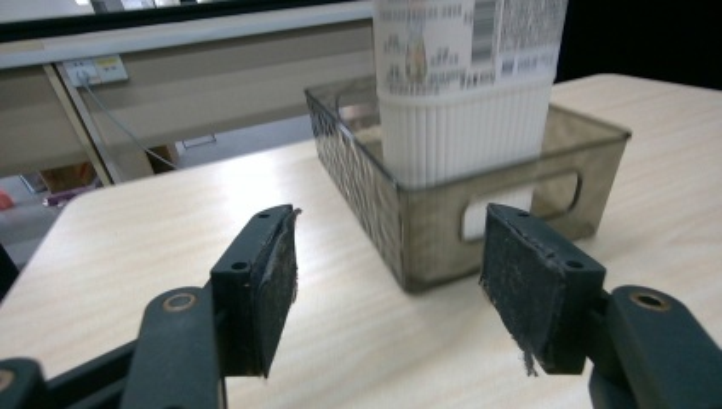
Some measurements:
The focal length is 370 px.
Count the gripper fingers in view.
There are two gripper fingers.
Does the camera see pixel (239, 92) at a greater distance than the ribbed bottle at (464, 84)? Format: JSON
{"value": true}
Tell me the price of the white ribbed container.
I can't tell its price from the photo.
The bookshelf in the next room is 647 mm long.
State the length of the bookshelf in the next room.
The bookshelf is 647 mm long.
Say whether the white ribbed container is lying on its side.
No, it is standing upright.
